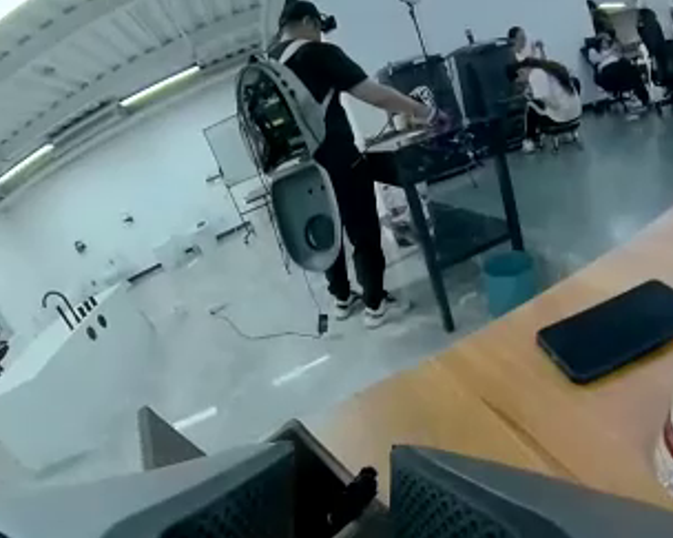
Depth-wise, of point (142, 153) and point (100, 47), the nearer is point (100, 47).
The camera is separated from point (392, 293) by 6.6 feet.
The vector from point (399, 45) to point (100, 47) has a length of 9.9 feet.
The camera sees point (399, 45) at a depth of 8.0 feet.
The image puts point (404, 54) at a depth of 8.1 feet.
